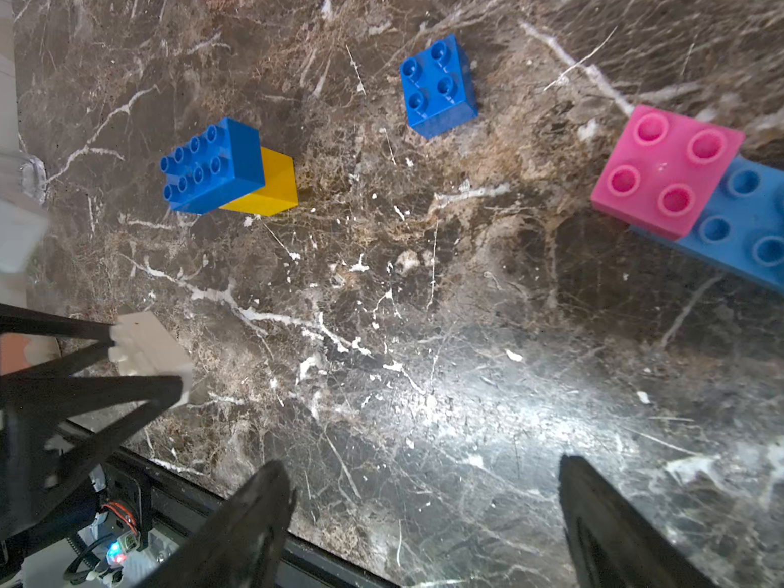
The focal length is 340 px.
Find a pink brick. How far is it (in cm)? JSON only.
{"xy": [667, 168], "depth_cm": 11.0}
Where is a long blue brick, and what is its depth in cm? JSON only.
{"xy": [759, 229], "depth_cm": 11.4}
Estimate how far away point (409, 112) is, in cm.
17.4
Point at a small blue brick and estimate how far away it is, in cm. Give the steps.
Pixel: (436, 84)
Endpoints: (405, 103), (470, 73)
Apparent span = √((470 − 405)² + (103 − 73)²) = 72 px
Real span ≈ 3.4 cm
Distance = focal length × real span / apparent span = 340 × 3.4 / 72 = 16.1 cm
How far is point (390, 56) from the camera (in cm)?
20.0
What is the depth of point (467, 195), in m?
0.182
